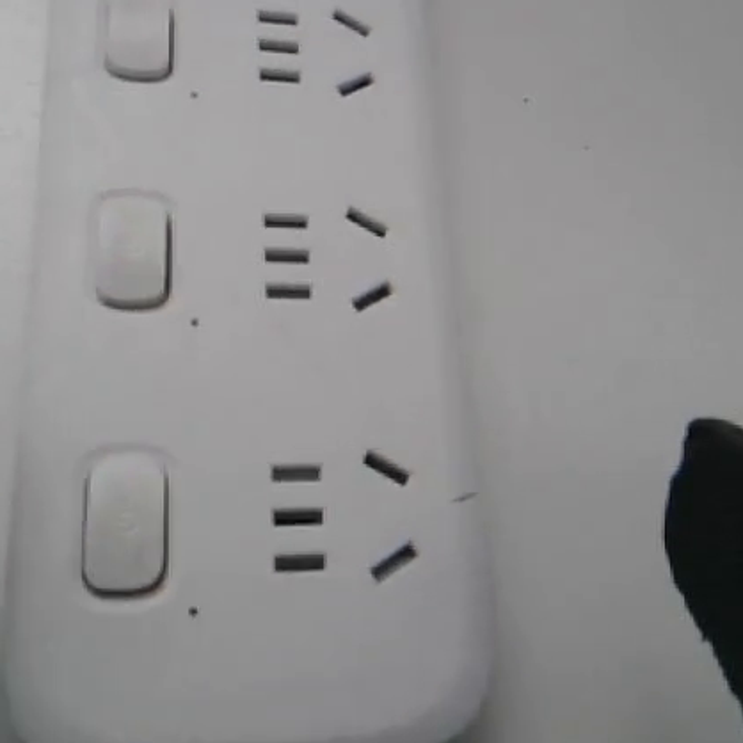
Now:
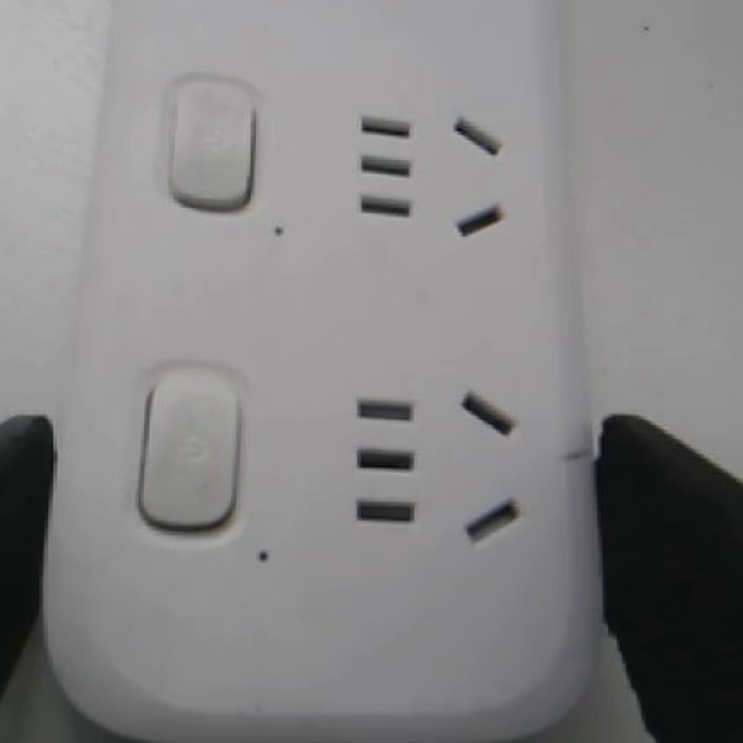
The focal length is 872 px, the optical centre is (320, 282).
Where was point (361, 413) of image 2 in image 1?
[275, 477]
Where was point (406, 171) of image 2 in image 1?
[305, 258]
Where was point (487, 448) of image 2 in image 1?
[387, 498]
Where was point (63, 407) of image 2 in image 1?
[12, 496]
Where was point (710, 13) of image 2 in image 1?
[586, 81]
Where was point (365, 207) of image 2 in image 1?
[270, 293]
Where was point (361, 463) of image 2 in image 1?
[276, 521]
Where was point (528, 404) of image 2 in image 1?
[421, 456]
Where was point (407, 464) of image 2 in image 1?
[317, 519]
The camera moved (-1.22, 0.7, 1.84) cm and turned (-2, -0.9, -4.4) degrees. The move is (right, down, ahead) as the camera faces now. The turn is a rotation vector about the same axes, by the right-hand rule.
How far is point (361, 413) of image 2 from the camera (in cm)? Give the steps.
In image 1: (275, 477)
Lens distortion: small
Without the rotation = (275, 477) rotated by (2, 0.9, 4.4) degrees = (275, 442)
Disparity in x = 275 − 361 = -86 px
Pixels from centre = 275 − 320 = -45 px
Depth = (focal length × move right − pixels from centre × move ahead) ÷ disparity = (872 × (-1.22) − (-45) × 1.84) ÷ (-86) = (-1063.84 − (-82.8)) ÷ (-86) = -981.04 ÷ (-86) = 11.4 cm
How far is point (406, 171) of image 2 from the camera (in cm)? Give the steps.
In image 1: (305, 258)
Lens distortion: small
Without the rotation = (305, 258) rotated by (2, 0.9, 4.4) degrees = (322, 227)
Disparity in x = 322 − 406 = -84 px
Pixels from centre = 322 − 320 = 2 px
Depth = (focal length × move right − pixels from centre × move ahead) ÷ disparity = (872 × (-1.22) − 2 × 1.84) ÷ (-84) = (-1063.84 − 3.68) ÷ (-84) = -1067.52 ÷ (-84) = 12.7 cm
